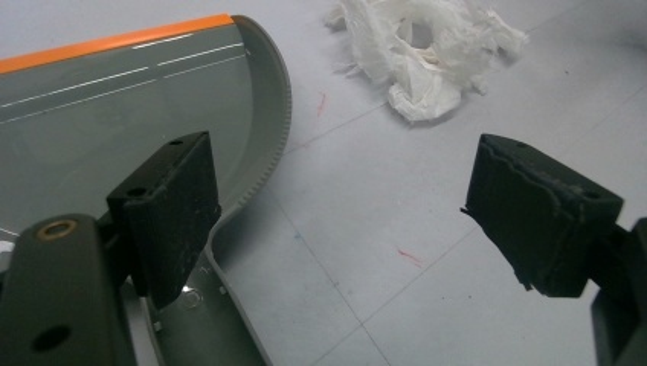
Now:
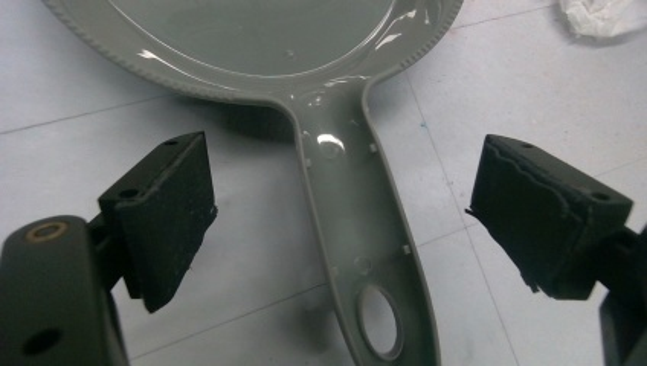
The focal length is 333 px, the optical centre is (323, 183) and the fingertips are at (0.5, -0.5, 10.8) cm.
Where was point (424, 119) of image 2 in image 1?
[298, 230]
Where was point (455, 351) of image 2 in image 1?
out of view
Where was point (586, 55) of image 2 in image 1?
[425, 135]
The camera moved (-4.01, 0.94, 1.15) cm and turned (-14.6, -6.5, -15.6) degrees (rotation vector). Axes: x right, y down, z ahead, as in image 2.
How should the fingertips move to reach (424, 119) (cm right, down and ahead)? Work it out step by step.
Same point in image 1: (298, 230)
Lens distortion: small
With the camera's turn undone = (298, 230) rotated by (14.6, 6.5, 15.6) degrees = (335, 142)
Shift in x = 335 − 424 = -89 px
Pixels from centre = 335 − 323 = 12 px
Depth = (focal length × move right − pixels from centre × move ahead) ÷ shift = (333 × (-4.01) − 12 × 1.15) ÷ (-89) = (-1335.33 − 13.8) ÷ (-89) = -1349.13 ÷ (-89) = 15.2 cm
Right of the camera = (x − centre x) × depth ÷ focal length = (424 − 323) × 15.2 ÷ 333 = 4.6 cm
Down from the camera = (y − centre y) × depth ÷ focal length = (119 − 183) × 15.2 ÷ 333 = -2.9 cm
Offset = (right, down, depth) − fingertips = (4.6, -2.9, 15.2) − (0.5, -0.5, 10.8) = (4.1, -2.4, 4.4) cm
If I closed now, would that point be between the fingertips? no
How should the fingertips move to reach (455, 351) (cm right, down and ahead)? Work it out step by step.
Same point in image 1: out of view, so can't triangulate
Estimated depth ≈ 13.4 cm
Right of the camera ≈ 5.4 cm
Down from the camera ≈ 6.9 cm
Offset = (right, down, depth) − fingertips = (5.4, 6.9, 13.4) − (0.5, -0.5, 10.8) = (4.9, 7.4, 2.6) cm
If I closed now, would that point be between the fingertips? no
